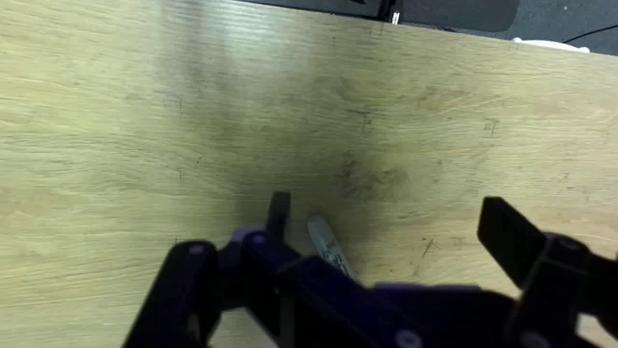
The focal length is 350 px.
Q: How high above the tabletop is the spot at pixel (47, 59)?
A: 0.0 cm
